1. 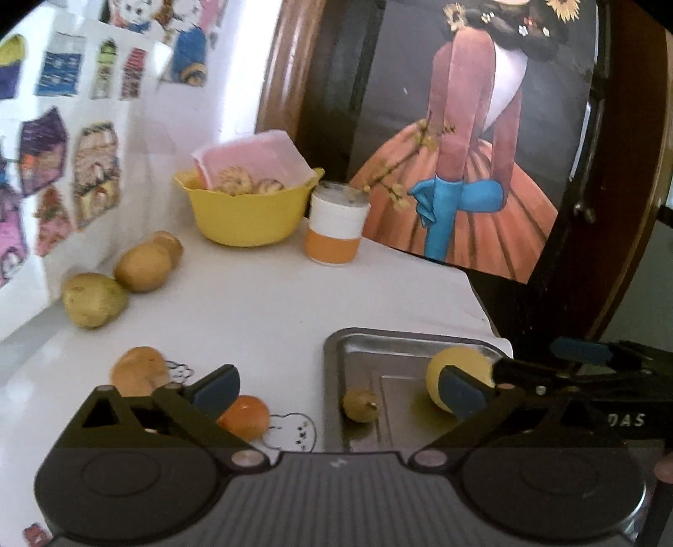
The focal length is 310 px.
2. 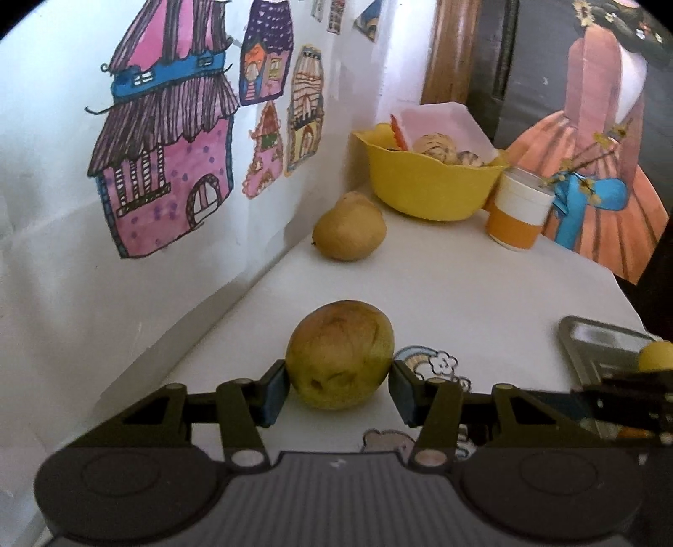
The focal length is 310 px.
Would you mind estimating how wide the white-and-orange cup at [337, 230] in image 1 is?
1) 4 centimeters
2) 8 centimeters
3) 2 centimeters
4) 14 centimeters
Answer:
2) 8 centimeters
